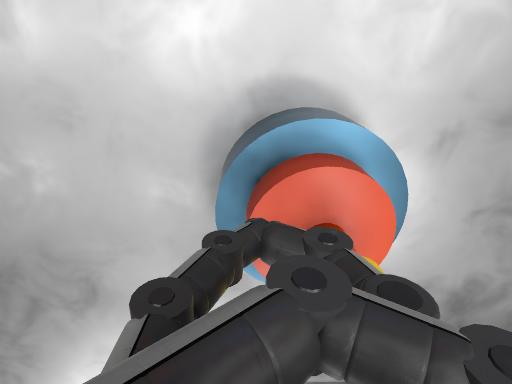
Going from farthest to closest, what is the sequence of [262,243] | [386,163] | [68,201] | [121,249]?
[121,249] > [68,201] > [386,163] > [262,243]

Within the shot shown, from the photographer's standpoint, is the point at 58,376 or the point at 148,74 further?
the point at 58,376

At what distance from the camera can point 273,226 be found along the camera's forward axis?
0.12 meters

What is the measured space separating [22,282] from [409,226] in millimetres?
421

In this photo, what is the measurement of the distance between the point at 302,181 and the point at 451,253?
9.61 inches

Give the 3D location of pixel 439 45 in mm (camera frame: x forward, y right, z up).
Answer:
(246, 150, 120)

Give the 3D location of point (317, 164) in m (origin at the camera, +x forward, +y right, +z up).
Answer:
(0.203, 0.041, 0.019)

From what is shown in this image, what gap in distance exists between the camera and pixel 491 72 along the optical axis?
256mm

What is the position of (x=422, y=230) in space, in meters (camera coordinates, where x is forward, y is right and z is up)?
(0.321, 0.177, -0.041)

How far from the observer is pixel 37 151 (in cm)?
26.8

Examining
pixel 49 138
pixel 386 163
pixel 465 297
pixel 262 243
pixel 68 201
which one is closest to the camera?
pixel 262 243

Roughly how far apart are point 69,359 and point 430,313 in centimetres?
44.9

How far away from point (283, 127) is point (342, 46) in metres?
0.09

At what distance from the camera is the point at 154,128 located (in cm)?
26.4

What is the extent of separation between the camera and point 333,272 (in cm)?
6.4

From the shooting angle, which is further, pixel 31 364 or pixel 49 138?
pixel 31 364

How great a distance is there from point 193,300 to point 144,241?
0.24 metres

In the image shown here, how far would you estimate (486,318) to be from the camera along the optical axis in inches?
15.00

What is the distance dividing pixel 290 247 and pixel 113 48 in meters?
0.22

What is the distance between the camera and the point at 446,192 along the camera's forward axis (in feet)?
0.99

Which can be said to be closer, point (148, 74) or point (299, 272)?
point (299, 272)

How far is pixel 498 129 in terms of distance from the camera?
0.28 meters

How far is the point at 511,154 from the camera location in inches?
11.36
